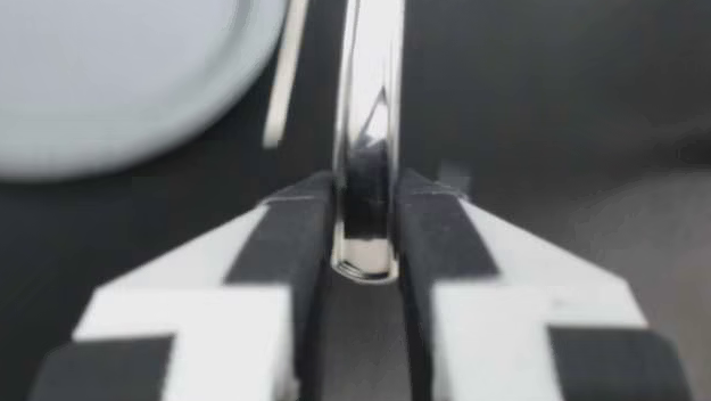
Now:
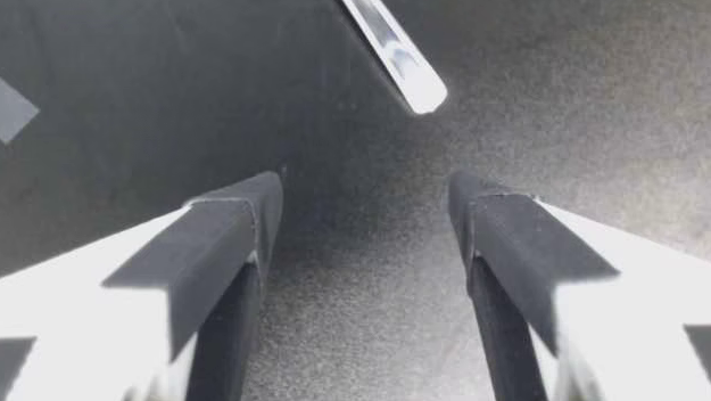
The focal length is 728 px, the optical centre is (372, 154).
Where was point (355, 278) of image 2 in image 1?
out of view
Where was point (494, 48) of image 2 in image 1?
[341, 324]
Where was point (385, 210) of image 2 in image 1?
out of view
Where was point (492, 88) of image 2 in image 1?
[336, 359]
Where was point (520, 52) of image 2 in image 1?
[362, 330]
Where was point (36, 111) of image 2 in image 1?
out of view
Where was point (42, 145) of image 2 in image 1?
out of view
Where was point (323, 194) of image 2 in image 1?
out of view
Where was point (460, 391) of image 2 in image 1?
out of view
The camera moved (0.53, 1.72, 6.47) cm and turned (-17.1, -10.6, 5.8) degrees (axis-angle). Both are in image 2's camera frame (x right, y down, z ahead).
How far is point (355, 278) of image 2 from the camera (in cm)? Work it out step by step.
Match in image 1: out of view, so can't triangulate
Depth by eye ~ 28.8 cm
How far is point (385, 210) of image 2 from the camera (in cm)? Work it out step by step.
Match in image 1: out of view, so can't triangulate
Depth by eye ~ 29.2 cm
